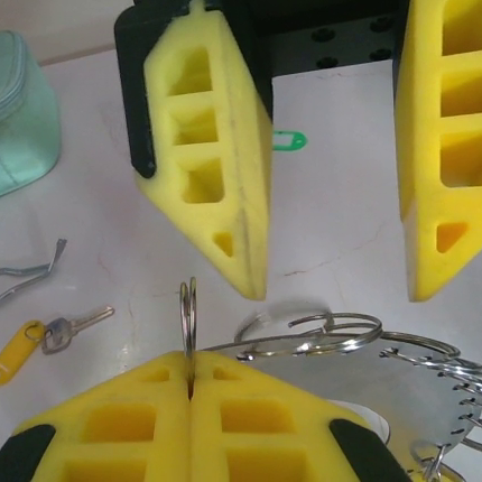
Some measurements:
- In a left-right flipped copy of this picture, which side would the yellow-headed key @ 58,333 be on relative to the green key @ 286,141, left or right?
= right
- Quick one: tapping the yellow-headed key @ 58,333 to move it farther from the green key @ 286,141. left or right side, as seen in the image?
= right
